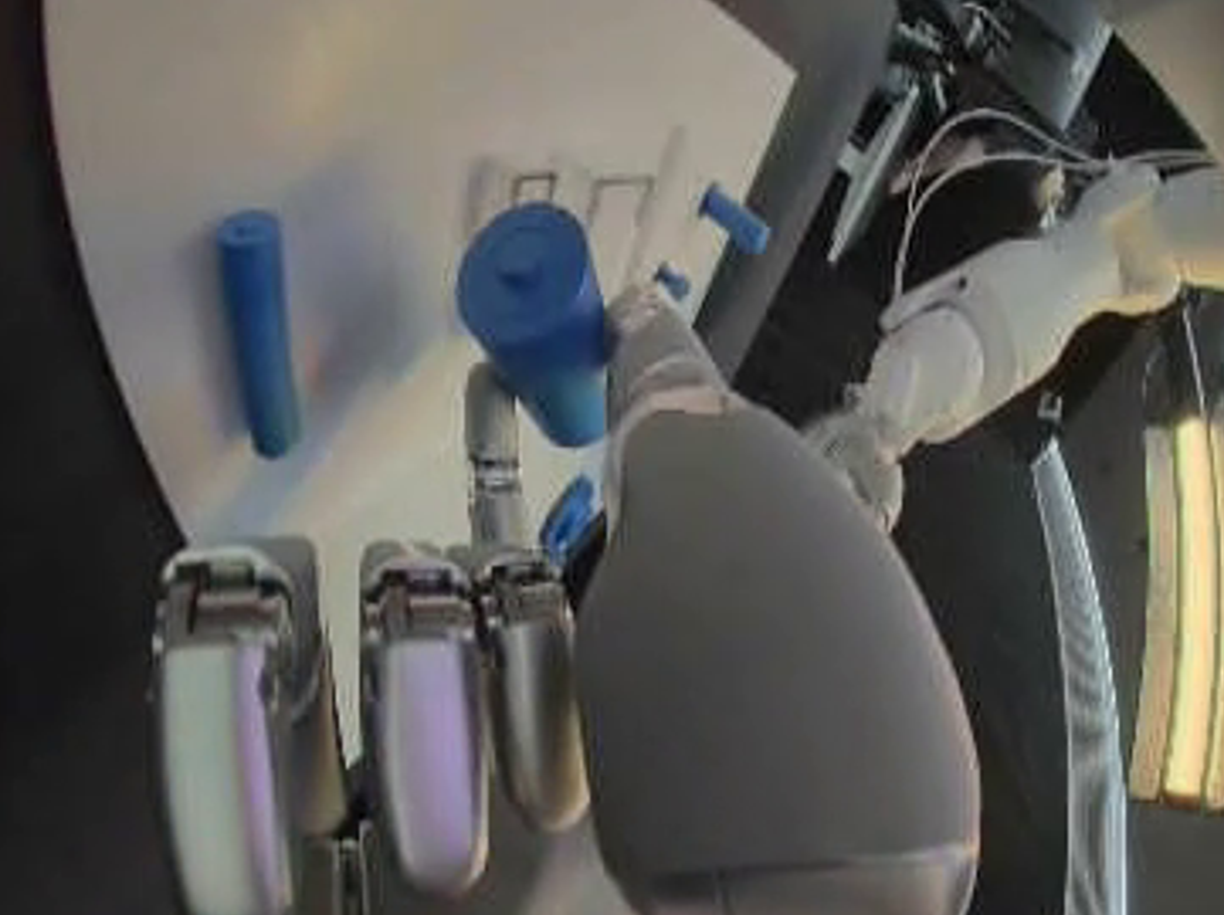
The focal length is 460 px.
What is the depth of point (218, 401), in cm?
9.7
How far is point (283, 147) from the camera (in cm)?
7.8
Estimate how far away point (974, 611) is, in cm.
122.7
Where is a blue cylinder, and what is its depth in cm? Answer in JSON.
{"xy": [249, 242], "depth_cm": 7.2}
